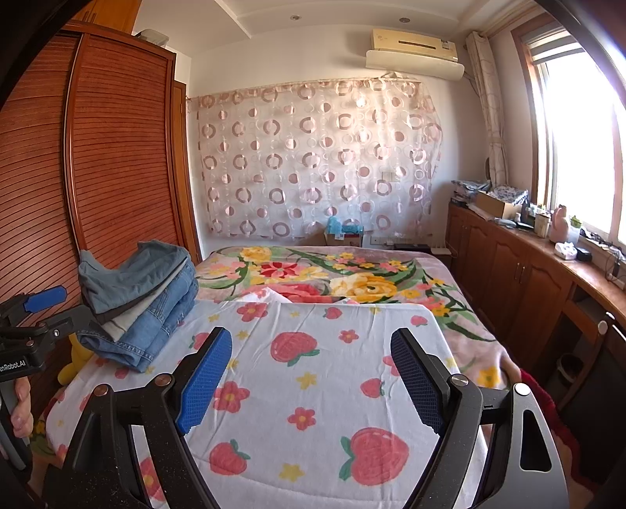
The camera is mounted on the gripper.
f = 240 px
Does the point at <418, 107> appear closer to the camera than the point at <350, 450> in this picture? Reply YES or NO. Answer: NO
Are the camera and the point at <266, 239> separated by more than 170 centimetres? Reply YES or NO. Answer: YES
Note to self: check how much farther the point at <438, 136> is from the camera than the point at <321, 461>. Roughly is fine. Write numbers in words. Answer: one hundred forty-nine centimetres
